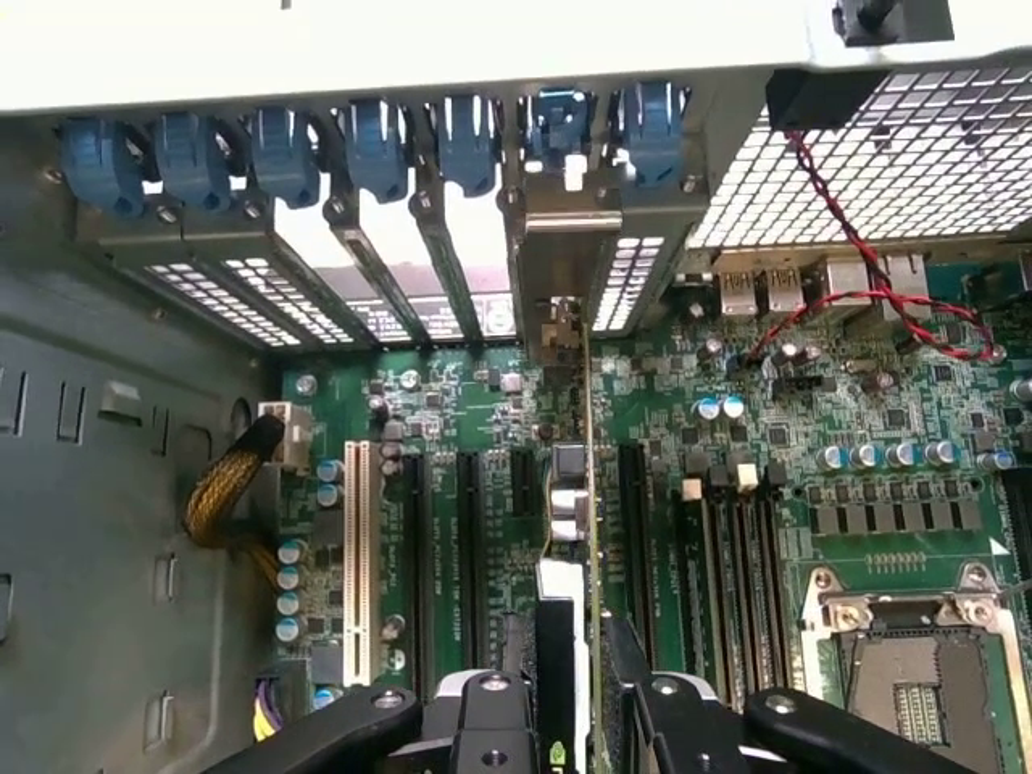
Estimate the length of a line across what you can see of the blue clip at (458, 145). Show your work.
Actual span ≈ 1.1 cm
Edge pixels: (439, 145), (492, 145)
Span in pixels = 492 − 439 = 53 px
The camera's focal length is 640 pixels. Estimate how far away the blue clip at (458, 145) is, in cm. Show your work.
Depth = focal length × actual span / span in pixels = 640 × 1.1 / 53 = 13.3 cm
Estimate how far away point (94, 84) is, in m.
0.109
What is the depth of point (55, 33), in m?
0.109
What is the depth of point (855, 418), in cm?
24.4
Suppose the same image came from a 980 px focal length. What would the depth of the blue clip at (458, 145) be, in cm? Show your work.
Depth = focal length × actual span / span in pixels = 980 × 1.1 / 53 = 20.3 cm
